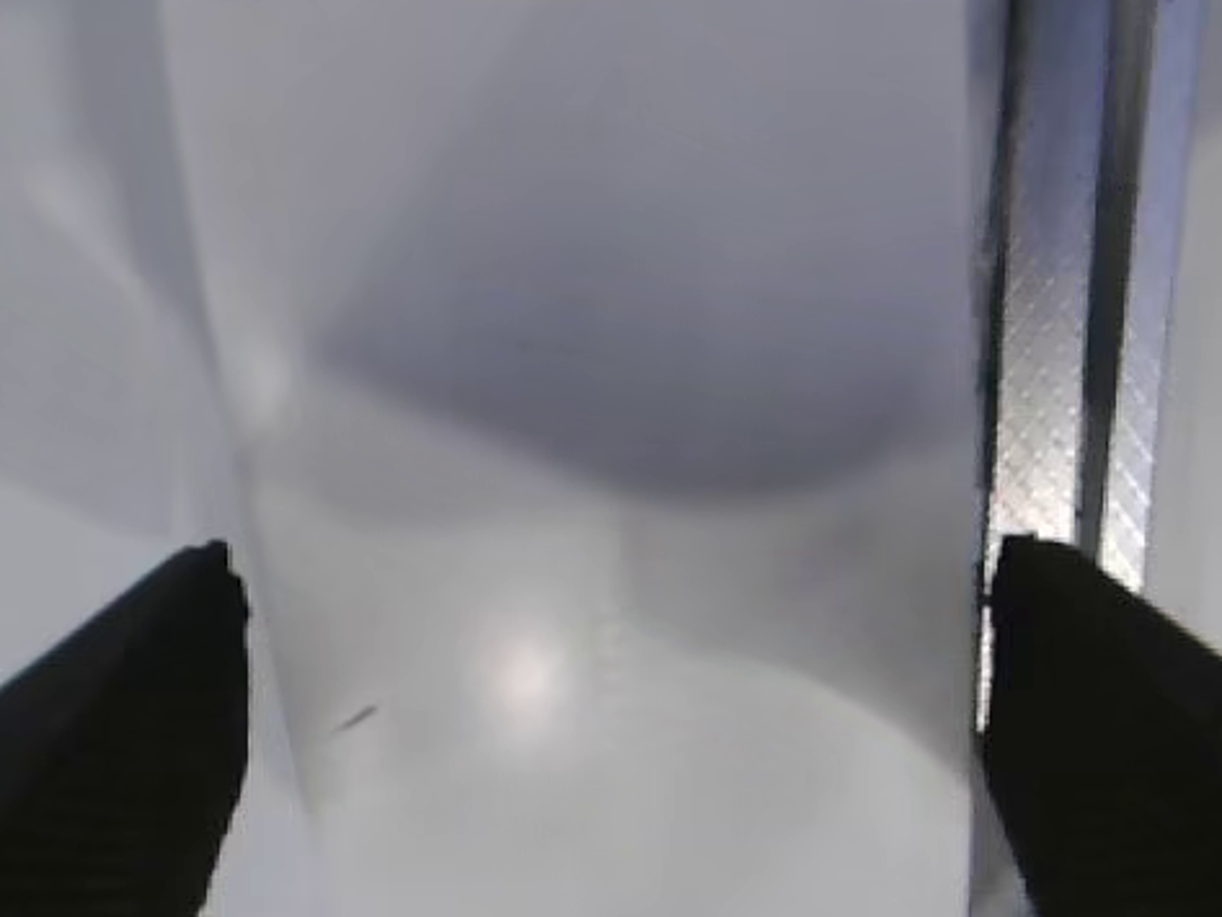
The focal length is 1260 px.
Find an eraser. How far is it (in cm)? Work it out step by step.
Location: (572, 275)
Opposite edges: (234, 414), (975, 394)
Size in pixels = sqrt((975 - 234)**2 + (414 - 394)**2) = 741 px
Physical size ~ 8.5 cm
Distance from the camera = focal length * physical size / size in pixels = 1260 * 8.5 / 741 = 14.5 cm
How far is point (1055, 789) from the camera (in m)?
0.104
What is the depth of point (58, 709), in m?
0.089
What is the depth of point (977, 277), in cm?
14.1
